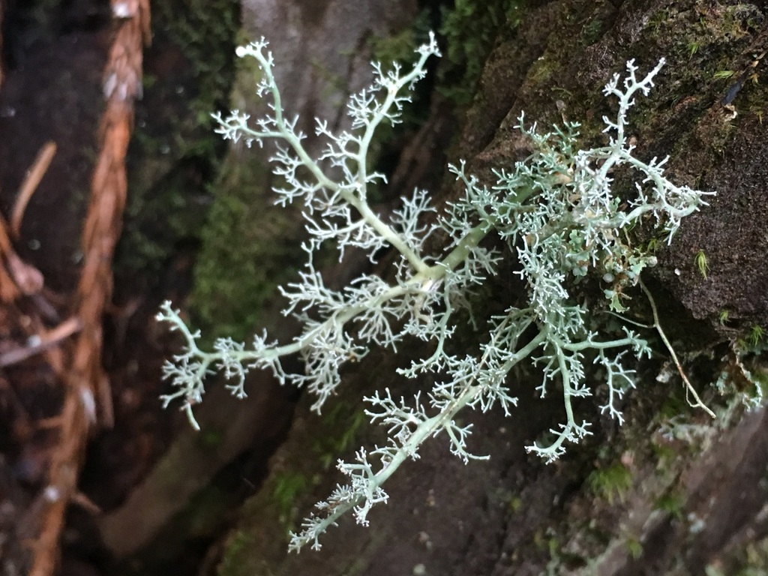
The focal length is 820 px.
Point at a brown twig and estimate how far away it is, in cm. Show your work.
Position in the image: (31, 185)
Opposite edges: (10, 232), (51, 142)
Size in the image = sqrt((51 - 10)**2 + (232 - 142)**2) = 99 px
Actual size ~ 1.9 cm
Distance = focal length * actual size / size in the image = 820 * 1.9 / 99 = 15.7 cm
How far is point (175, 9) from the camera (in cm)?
15.6
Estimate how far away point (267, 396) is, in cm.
17.9
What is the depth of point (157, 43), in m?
0.158
